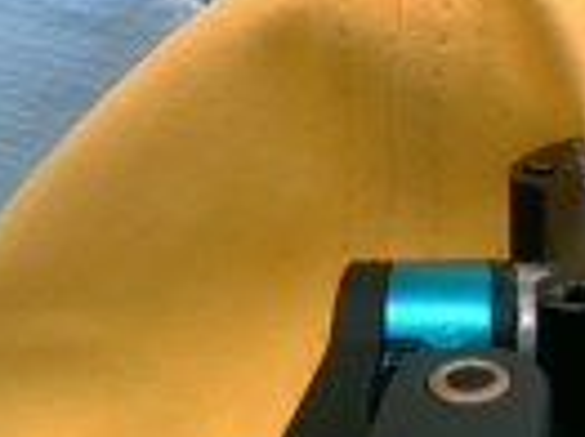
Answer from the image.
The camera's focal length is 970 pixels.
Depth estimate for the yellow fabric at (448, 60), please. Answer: From the look of it, the yellow fabric at (448, 60) is 13.4 cm from the camera.
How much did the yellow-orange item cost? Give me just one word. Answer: Unknown
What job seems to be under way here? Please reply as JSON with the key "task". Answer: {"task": "unclear, perhaps handling or approaching a yellow-orange item with a gripper"}
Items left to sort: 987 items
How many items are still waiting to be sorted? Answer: There are 987 items left to sort.
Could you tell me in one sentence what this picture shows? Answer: A blurry close-up shows a smooth yellow-orange surface with faint stitch-like marks, a bluish-grey area in the top left corner, and black gripper parts with a shiny blue cylinder at the lower right.
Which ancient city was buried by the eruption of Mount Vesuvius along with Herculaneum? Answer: Pompeii
